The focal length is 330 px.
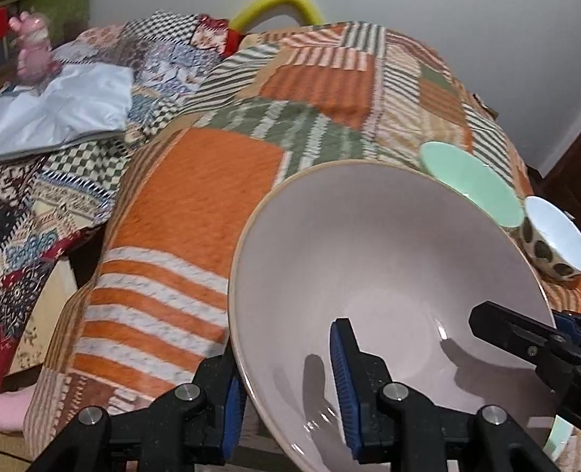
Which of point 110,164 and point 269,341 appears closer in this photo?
point 269,341

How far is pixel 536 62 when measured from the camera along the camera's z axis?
4.402ft

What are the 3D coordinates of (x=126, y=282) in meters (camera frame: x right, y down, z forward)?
(-0.112, 0.031, 0.202)

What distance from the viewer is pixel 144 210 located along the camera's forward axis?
0.831 ft

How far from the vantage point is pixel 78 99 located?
51.8 centimetres

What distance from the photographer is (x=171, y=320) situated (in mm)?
194

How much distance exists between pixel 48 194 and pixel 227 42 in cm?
69.2

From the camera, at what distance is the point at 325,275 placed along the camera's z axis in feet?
0.49

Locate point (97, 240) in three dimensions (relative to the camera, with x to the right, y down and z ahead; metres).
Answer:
(-0.240, 0.004, 0.360)

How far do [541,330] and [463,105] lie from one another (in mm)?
657

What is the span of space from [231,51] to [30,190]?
0.69 metres

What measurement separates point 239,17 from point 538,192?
2.30m

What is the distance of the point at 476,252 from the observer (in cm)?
15.9

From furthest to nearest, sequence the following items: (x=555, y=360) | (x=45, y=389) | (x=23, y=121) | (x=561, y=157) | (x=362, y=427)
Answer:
(x=561, y=157) > (x=23, y=121) > (x=45, y=389) > (x=555, y=360) > (x=362, y=427)

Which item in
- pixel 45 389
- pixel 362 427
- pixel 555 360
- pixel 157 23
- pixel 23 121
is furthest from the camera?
pixel 157 23

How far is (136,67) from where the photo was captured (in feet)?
2.48

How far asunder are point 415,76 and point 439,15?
1124 mm

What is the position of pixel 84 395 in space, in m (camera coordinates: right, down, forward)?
(-0.122, 0.093, 0.149)

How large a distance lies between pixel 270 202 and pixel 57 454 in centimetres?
10.8

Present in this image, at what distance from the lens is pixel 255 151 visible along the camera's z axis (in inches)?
13.33

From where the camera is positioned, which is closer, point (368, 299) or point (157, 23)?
point (368, 299)

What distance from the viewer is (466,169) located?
0.38 m

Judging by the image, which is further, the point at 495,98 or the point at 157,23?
the point at 495,98
